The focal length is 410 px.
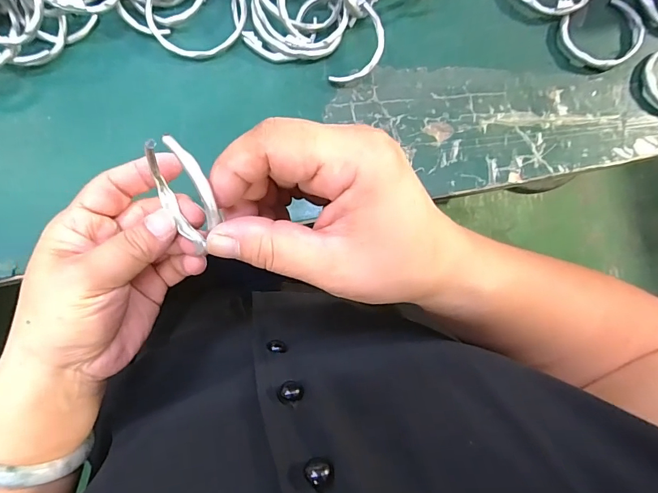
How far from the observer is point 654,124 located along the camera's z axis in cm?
35.4

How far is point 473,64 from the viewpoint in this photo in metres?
0.334

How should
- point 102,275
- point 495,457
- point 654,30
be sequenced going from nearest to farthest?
1. point 495,457
2. point 102,275
3. point 654,30

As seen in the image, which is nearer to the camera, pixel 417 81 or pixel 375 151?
pixel 375 151

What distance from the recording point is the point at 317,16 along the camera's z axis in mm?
314

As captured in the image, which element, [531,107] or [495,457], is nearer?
[495,457]

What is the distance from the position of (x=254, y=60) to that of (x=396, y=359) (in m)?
0.231

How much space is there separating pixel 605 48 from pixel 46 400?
453 mm

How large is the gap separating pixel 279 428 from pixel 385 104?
0.243 metres

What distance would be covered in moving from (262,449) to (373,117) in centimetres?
24.2

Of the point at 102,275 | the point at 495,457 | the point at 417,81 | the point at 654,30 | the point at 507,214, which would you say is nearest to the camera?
the point at 495,457

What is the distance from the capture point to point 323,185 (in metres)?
0.157

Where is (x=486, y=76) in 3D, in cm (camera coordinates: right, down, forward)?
(11.7, -12.8, 33.5)

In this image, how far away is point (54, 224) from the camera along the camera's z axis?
203 mm

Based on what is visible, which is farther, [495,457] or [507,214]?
[507,214]

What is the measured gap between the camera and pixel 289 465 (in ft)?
0.492

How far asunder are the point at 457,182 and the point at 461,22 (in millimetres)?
126

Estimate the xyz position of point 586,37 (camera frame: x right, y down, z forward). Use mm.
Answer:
(200, -162, 355)

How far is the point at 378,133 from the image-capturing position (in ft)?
0.515

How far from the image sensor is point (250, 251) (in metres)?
0.164

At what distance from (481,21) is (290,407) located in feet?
1.057

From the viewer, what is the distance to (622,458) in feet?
0.514

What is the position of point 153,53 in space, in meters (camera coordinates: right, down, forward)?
(-0.125, -0.136, 0.288)
